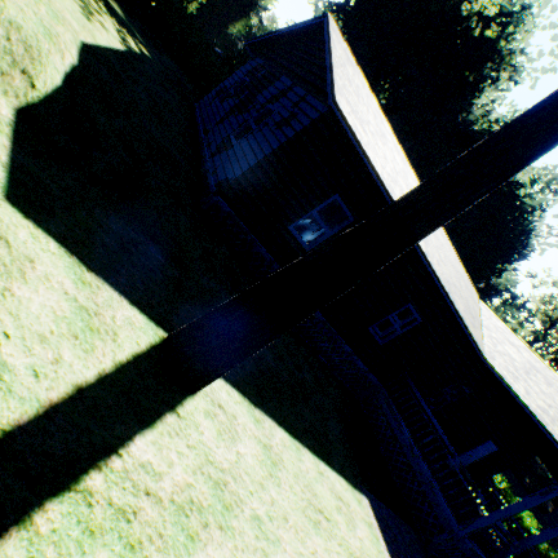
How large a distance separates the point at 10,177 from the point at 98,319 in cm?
219

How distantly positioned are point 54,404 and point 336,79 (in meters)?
8.69

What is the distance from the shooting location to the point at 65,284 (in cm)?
478

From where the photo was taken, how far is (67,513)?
335cm

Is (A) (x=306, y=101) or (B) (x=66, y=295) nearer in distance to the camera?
(B) (x=66, y=295)

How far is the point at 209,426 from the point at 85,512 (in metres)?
2.58

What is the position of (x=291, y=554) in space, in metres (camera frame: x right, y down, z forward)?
(0.12, 3.73, 6.12)

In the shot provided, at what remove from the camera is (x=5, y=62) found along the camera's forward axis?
19.1 feet

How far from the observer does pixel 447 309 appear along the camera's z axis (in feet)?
48.0

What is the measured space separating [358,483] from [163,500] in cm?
738

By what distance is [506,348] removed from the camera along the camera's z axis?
17043mm

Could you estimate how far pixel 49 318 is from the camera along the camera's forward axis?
14.0 ft

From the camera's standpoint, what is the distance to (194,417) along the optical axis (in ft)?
18.9

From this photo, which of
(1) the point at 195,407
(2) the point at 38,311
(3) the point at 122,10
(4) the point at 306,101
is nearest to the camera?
(2) the point at 38,311

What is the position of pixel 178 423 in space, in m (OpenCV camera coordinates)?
(-1.31, 1.82, 5.38)

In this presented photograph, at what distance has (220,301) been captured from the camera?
9203mm

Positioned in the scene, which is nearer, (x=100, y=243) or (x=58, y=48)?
(x=100, y=243)

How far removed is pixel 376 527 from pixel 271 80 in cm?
1304

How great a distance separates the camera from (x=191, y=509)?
4.74m

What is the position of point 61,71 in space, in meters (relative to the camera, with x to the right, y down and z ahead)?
(-3.97, -3.78, 6.81)

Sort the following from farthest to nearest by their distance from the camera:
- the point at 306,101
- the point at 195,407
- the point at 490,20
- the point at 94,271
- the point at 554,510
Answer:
1. the point at 554,510
2. the point at 490,20
3. the point at 306,101
4. the point at 195,407
5. the point at 94,271

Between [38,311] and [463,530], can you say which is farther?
[463,530]

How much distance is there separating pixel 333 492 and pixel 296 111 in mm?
8867
